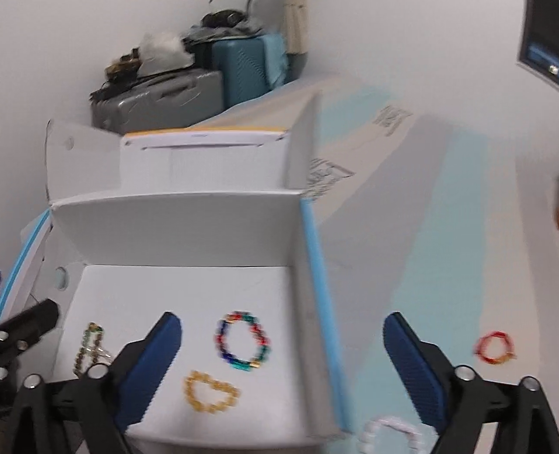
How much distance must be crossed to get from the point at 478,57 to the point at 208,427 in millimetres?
1357

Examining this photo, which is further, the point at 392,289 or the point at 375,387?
the point at 392,289

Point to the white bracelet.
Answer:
(392, 444)

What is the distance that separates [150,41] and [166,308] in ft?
2.794

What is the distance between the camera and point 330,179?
1.827ft

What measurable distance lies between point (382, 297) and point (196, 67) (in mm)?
1014

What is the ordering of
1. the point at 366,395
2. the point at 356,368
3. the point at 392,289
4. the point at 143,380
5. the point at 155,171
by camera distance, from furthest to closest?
the point at 155,171, the point at 392,289, the point at 356,368, the point at 366,395, the point at 143,380

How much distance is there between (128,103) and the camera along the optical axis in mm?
624

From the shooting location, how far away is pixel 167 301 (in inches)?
12.19

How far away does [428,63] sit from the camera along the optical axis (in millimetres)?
853

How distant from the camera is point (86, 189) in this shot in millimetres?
347

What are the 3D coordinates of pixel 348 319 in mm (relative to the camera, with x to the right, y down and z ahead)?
(84, 111, 307)

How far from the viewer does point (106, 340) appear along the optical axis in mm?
259

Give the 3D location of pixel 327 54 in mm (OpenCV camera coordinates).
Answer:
(220, -834, 1085)

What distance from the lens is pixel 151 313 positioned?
295 millimetres

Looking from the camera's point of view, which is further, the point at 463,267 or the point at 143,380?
the point at 463,267

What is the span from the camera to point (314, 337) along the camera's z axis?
0.680 ft

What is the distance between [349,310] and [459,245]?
283 mm
